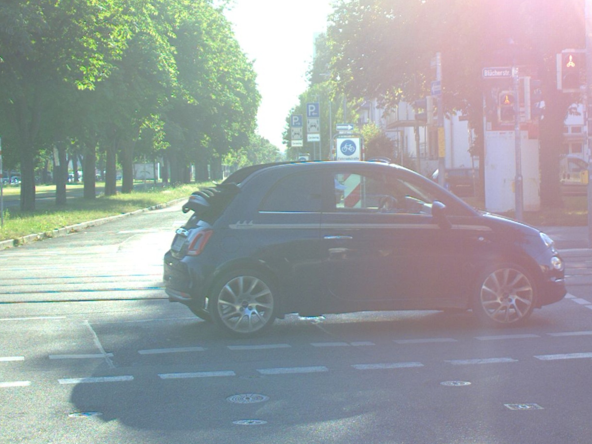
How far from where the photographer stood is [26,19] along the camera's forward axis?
36.7 m

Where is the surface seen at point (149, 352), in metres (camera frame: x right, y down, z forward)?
(-1.17, 1.03, 13.45)

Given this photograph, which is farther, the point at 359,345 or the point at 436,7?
the point at 436,7

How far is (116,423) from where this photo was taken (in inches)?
398

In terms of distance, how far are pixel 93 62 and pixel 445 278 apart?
4192 centimetres

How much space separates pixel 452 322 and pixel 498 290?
0.49 m

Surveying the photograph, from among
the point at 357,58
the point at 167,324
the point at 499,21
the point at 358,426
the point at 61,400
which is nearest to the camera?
the point at 358,426

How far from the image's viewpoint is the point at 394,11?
44663 millimetres

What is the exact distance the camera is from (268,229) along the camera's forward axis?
14.1m

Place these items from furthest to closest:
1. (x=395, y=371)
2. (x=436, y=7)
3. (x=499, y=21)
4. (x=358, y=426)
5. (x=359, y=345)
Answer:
(x=436, y=7) → (x=499, y=21) → (x=359, y=345) → (x=395, y=371) → (x=358, y=426)

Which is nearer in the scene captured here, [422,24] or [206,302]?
[206,302]

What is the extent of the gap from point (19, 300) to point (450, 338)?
6000mm

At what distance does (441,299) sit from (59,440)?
17.7ft

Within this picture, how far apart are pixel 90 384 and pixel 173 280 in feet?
7.19

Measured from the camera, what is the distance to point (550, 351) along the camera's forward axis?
12994mm

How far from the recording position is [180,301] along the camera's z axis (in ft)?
45.3

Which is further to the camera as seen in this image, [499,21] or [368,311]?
[499,21]

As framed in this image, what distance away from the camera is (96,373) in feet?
40.7

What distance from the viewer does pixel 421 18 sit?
44474 millimetres

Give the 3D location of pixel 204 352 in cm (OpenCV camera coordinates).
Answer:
(-73, 103, 1335)

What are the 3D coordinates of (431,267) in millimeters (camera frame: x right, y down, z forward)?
(1155, 380, 14291)

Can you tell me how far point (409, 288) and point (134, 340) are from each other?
2360mm

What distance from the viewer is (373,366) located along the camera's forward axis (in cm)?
1237
